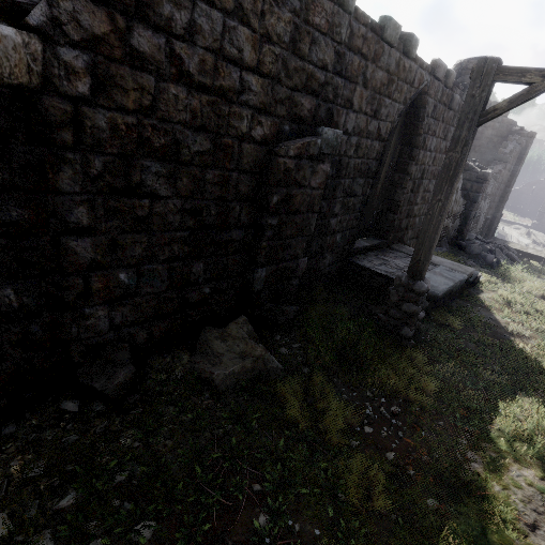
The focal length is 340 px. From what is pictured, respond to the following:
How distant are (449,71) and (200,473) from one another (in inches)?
405

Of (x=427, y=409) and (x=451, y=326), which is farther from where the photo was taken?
(x=451, y=326)

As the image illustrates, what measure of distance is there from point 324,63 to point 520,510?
6.10 metres

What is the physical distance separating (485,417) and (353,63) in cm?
584

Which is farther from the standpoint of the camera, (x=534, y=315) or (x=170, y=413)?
(x=534, y=315)

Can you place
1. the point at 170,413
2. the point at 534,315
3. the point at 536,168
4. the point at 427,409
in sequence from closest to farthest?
the point at 170,413 → the point at 427,409 → the point at 534,315 → the point at 536,168

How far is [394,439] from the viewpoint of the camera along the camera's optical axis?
13.9 feet

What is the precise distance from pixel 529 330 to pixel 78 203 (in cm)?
927

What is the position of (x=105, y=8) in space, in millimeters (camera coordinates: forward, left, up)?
(2962, 1428, 2277)

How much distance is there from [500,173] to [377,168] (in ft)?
55.2

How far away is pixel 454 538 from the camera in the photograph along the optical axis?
311cm

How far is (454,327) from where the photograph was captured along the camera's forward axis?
290 inches

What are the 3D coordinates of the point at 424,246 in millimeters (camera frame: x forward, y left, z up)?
(5904, -2689, 458)

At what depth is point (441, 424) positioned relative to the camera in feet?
15.0

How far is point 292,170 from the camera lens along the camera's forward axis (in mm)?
5196

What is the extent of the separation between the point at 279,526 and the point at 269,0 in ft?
18.4

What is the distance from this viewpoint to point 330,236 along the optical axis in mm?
7445

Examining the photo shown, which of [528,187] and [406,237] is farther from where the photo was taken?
[528,187]

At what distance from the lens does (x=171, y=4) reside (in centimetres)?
332

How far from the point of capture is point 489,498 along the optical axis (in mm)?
3452

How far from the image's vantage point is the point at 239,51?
4.04m

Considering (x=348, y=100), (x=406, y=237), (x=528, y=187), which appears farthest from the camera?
(x=528, y=187)

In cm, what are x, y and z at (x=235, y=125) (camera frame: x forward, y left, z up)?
(441, 47, 190)
